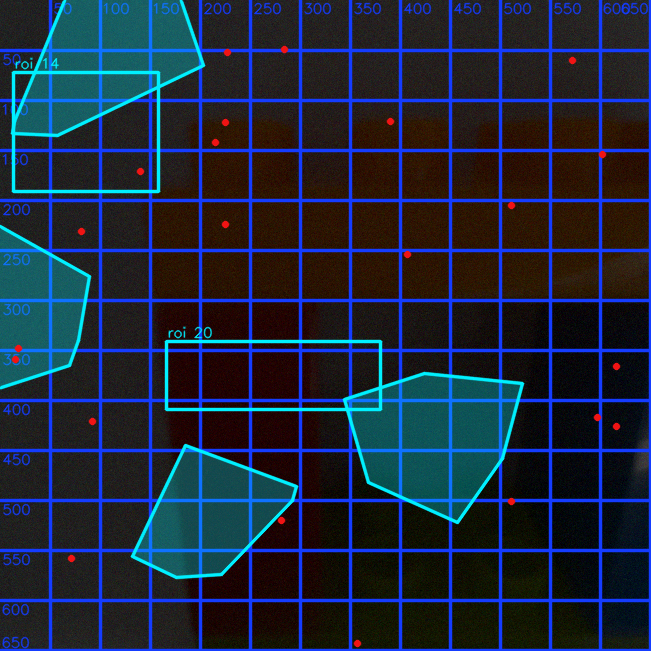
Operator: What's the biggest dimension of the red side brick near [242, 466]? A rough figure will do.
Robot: Approximately 4 centimetres.
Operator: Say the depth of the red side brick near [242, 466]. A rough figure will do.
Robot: 6 centimetres or so.
